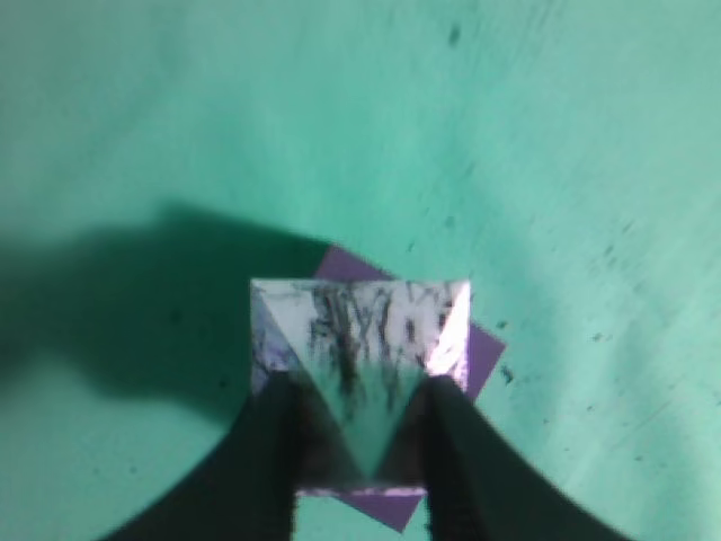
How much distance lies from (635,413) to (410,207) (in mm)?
122

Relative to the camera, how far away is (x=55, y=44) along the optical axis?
0.208 metres

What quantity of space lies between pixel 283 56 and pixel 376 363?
143 millimetres

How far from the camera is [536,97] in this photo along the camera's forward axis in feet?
0.708

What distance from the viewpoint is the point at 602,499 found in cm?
22.4

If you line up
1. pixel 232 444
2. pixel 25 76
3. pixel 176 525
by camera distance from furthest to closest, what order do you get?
pixel 25 76
pixel 232 444
pixel 176 525

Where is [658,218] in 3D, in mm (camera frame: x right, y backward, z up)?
(117, -220, 13)

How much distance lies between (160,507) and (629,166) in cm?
20.7

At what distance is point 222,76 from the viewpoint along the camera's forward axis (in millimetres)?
211

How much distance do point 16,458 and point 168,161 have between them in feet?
0.424

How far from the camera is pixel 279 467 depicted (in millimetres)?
85

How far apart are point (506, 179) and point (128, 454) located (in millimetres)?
182

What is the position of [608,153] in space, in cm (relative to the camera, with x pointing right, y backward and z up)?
(9.6, -21.8, 3.8)

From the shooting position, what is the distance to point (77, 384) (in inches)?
8.46

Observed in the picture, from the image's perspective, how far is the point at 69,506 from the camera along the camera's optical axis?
0.217m

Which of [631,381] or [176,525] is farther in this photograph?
[631,381]

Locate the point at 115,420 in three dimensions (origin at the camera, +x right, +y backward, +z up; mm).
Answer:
(-96, -216, -66)

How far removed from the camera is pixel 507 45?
214mm

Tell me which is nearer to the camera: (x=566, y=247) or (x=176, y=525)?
(x=176, y=525)

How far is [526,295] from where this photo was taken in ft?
0.720

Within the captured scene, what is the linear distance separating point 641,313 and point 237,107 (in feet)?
0.584

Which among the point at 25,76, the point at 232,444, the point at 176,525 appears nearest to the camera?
the point at 176,525
